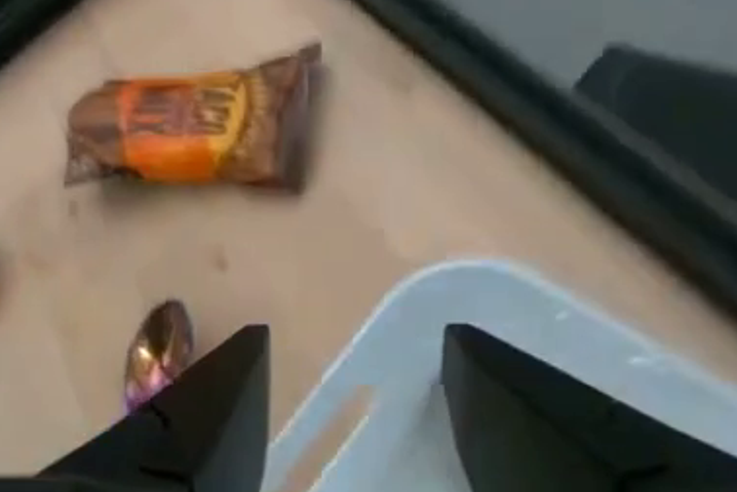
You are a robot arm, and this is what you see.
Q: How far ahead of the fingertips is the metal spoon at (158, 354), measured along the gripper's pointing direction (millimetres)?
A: 118 mm.
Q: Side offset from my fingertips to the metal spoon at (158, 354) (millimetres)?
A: 63 mm to the left.
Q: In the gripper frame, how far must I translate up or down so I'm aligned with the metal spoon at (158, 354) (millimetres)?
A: 72 mm down.
